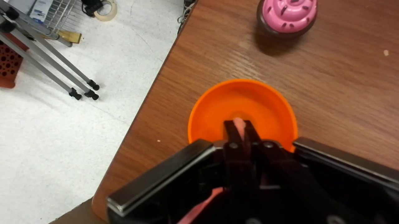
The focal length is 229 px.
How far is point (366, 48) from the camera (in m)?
0.215
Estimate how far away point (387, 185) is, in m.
0.094
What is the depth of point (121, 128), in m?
1.042
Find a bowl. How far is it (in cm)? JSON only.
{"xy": [215, 99], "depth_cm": 20.3}
